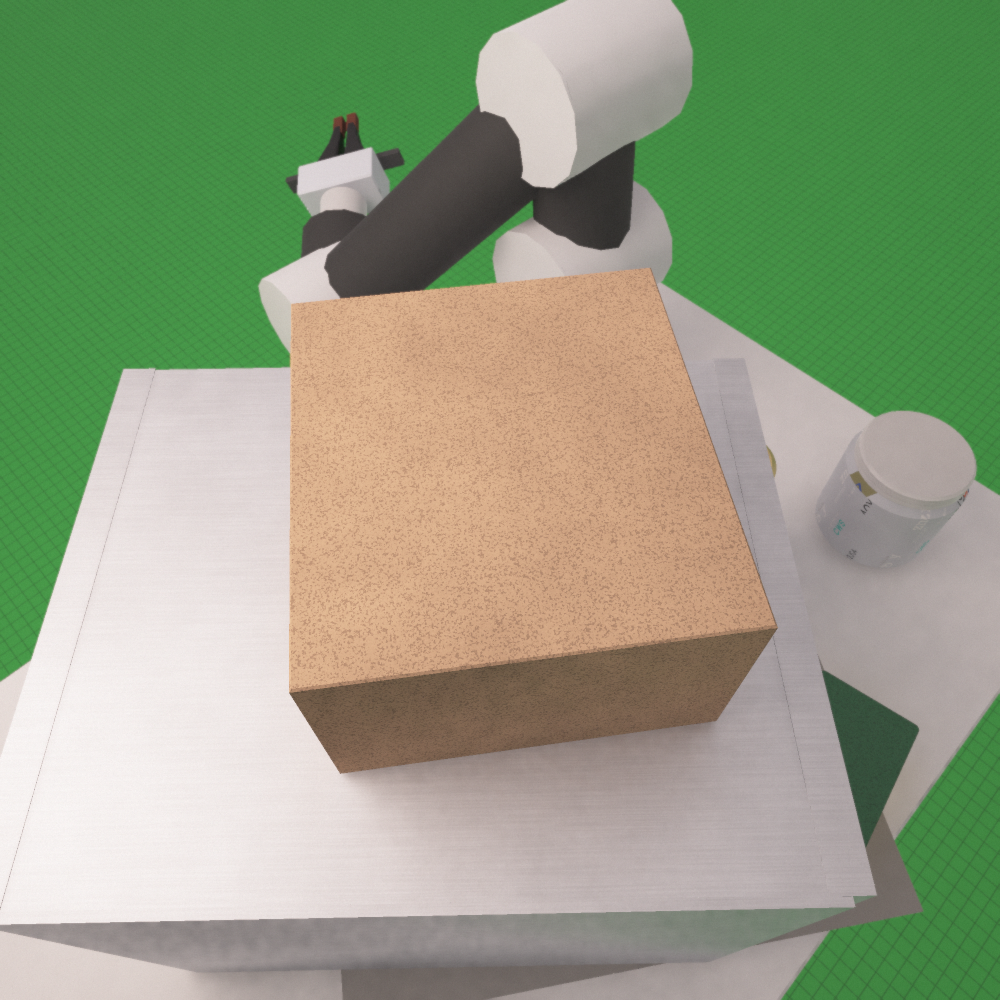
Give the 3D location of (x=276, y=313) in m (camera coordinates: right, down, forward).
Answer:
(-0.184, -0.153, 0.671)

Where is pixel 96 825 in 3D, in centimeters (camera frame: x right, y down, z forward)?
(-15.0, 12.1, 30.3)

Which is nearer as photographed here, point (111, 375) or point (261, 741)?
point (261, 741)

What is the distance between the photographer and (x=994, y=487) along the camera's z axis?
169.9cm

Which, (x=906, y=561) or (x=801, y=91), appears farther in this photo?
(x=801, y=91)

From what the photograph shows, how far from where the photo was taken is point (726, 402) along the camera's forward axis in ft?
1.35

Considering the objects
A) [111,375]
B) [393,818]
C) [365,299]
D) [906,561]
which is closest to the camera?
[393,818]

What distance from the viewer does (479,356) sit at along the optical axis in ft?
1.02

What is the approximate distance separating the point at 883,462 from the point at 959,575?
136mm

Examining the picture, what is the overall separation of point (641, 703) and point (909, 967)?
125.8 centimetres

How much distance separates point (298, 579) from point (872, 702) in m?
0.44

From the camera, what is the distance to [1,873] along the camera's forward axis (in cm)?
29.4

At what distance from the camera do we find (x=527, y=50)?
0.46 m

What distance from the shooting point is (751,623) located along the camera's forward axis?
0.25 metres

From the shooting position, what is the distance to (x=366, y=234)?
23.80 inches

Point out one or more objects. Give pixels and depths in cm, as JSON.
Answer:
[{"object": "jar", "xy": [895, 488], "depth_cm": 56.9}]

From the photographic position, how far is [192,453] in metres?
0.40

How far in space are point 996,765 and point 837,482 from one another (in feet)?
3.51
